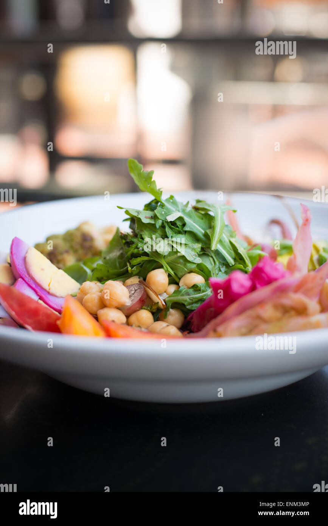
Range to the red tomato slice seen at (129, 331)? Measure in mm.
~305 millimeters
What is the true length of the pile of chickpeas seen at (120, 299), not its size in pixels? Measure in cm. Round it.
~6 centimeters
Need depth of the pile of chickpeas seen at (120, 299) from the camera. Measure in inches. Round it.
~14 inches
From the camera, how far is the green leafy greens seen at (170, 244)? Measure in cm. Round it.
~38 centimeters
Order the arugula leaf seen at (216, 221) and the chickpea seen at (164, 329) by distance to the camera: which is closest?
the chickpea
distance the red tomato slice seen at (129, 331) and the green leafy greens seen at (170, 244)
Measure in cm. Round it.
~8 centimeters
